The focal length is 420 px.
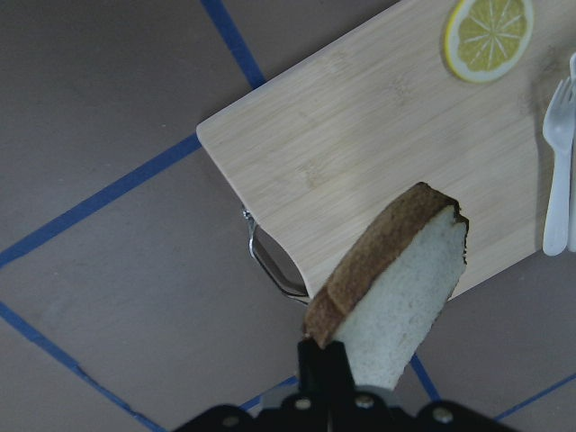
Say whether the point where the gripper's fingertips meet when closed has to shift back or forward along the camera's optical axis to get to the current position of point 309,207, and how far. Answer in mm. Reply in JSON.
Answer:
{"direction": "forward", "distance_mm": 127}

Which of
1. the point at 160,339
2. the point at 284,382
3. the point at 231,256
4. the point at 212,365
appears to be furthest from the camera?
the point at 284,382

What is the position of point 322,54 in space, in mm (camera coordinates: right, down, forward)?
(19, -95, 245)

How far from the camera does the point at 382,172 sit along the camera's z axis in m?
0.287

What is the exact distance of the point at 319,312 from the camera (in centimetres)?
15.9

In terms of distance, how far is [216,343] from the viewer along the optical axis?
348 mm

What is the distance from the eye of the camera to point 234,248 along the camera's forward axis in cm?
30.9

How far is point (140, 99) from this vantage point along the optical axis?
9.74 inches

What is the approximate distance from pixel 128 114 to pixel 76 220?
3.18 inches

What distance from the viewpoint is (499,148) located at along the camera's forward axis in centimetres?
29.9

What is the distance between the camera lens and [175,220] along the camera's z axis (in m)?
0.289

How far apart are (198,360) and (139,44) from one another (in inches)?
9.79

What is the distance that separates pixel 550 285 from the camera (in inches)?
15.75

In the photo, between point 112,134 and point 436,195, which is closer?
point 436,195

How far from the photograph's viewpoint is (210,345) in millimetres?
348

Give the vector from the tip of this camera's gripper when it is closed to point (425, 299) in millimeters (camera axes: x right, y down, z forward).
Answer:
(43, -24, 9)

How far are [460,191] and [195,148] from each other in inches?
7.58

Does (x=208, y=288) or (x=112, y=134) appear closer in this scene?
(x=112, y=134)

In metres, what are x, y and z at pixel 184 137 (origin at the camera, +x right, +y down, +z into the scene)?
(-0.067, -0.050, 0.263)

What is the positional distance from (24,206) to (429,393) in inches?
16.10

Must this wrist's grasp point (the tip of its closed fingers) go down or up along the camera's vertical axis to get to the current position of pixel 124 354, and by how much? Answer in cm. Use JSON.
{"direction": "down", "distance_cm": 5.3}

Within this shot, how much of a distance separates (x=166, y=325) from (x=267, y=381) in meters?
0.114

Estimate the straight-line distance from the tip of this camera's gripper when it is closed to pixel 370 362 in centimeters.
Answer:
1.9

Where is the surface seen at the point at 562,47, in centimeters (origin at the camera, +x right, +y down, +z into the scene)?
(17.9, -11.1, 27.2)

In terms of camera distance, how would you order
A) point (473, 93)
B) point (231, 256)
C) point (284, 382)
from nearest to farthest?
point (473, 93), point (231, 256), point (284, 382)

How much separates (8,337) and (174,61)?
235 mm

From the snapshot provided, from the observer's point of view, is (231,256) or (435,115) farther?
(231,256)
